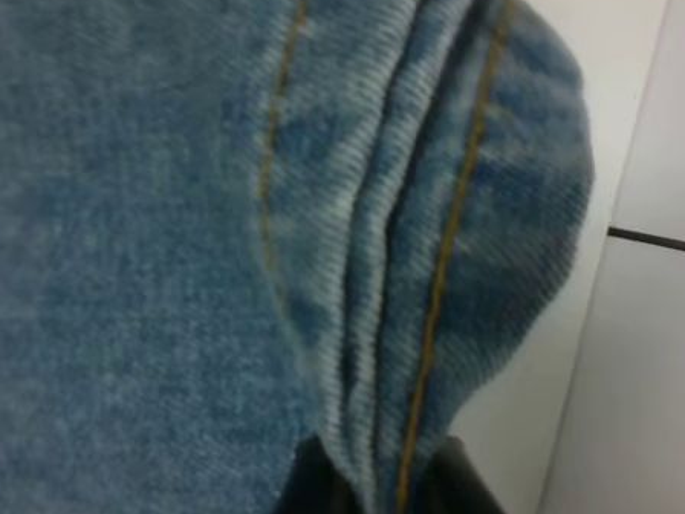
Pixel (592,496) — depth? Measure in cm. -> The camera sees pixel (592,496) at a depth of 37.8cm.
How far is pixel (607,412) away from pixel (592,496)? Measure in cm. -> A string stretched from pixel (607,412) to pixel (592,496) would measure 3.6cm.
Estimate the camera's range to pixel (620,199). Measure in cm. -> The distance between the lens and pixel (620,199) is 38.6cm.
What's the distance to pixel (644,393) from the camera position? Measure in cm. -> The depth of pixel (644,393) is 36.2cm.
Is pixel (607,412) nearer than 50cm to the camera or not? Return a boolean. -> True
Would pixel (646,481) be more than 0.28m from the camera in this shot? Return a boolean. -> True
